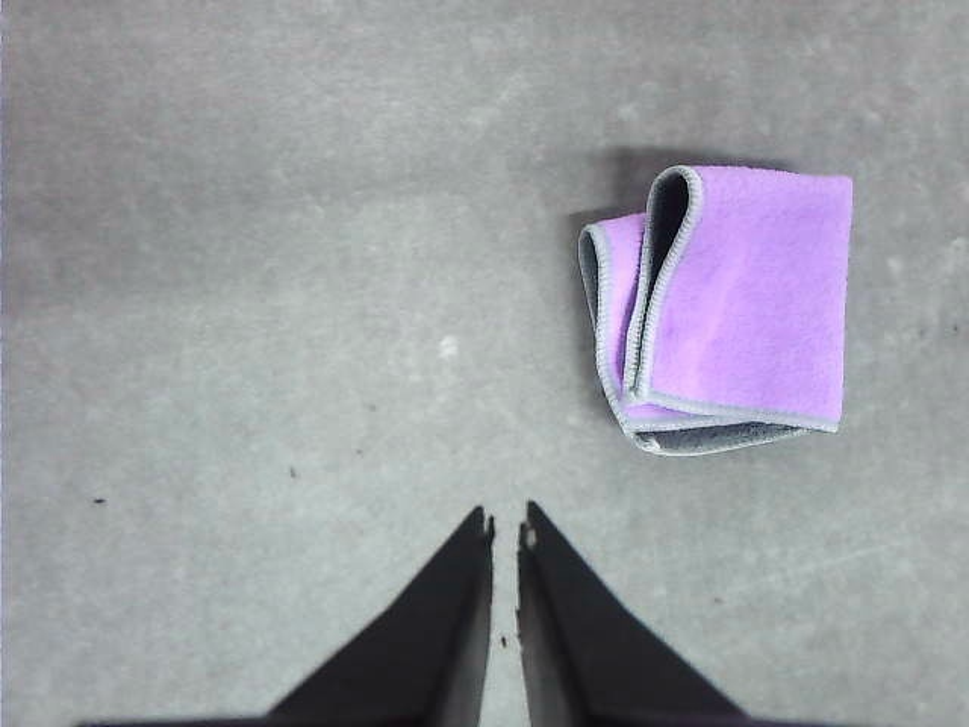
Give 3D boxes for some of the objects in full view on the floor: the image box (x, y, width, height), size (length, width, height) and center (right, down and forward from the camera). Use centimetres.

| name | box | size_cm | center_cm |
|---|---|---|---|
| purple cloth | [580, 167, 272, 287] | [13.5, 12.7, 5.2] | [11.8, -2.2, 32.3] |

